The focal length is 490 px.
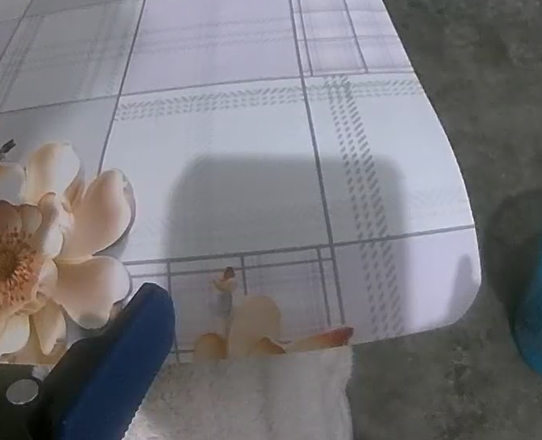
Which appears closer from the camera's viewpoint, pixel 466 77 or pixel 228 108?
pixel 228 108

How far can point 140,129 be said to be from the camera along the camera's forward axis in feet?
0.773

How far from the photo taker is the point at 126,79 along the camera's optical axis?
0.261m

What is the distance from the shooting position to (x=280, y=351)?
0.184 meters

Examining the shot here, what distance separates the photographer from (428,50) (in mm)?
967

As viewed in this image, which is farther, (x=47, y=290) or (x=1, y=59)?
(x=1, y=59)

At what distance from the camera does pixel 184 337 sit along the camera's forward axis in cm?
18.4

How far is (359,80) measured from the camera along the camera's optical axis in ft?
0.812

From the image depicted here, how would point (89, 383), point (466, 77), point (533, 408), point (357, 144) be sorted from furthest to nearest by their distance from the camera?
point (466, 77), point (533, 408), point (357, 144), point (89, 383)

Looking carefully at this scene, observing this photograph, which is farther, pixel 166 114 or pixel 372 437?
pixel 372 437

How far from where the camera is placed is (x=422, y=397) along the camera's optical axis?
61.5 centimetres

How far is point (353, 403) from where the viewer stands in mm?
621

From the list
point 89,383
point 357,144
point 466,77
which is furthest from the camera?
point 466,77

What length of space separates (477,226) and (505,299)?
13.5 centimetres

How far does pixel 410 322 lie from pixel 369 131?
9.1cm

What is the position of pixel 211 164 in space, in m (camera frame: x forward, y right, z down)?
(0.220, -0.027, -0.024)

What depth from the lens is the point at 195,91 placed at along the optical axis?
25.0 cm

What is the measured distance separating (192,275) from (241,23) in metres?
0.169

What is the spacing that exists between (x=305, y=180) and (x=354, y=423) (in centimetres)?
50.0

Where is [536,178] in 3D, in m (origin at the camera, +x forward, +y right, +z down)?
(0.778, 0.471, -0.066)

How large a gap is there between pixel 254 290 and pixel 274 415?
6.6 cm

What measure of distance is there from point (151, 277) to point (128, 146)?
0.072 metres

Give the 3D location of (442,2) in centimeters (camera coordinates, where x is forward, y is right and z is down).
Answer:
(106.4, 41.1, -53.6)
